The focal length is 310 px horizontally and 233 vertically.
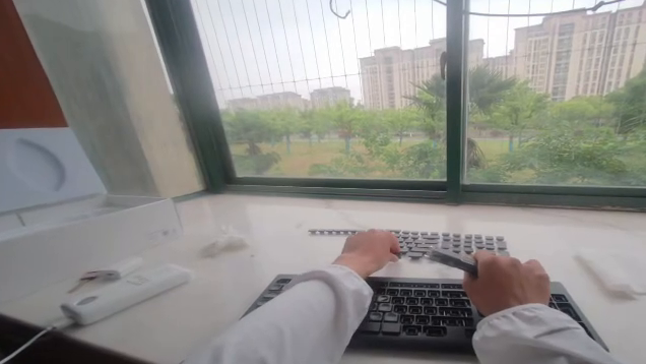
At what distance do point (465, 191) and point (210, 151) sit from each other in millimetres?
967

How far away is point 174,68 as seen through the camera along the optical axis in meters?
1.250

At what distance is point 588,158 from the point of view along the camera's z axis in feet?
13.365

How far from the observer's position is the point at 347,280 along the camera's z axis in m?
0.361

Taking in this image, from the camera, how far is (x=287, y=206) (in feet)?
3.329

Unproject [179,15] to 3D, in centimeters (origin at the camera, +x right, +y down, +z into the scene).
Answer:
(-43.5, -69.0, 116.0)

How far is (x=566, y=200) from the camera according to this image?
735mm

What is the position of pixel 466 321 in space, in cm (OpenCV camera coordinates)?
(17.1, 22.4, 34.1)

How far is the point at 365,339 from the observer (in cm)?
34.3

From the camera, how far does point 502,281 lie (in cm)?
30.2

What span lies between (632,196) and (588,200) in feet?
0.322

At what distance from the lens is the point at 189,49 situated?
120.0 cm

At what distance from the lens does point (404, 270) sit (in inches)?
20.50

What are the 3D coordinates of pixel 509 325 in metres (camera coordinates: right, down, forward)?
(0.172, 0.176, 0.253)
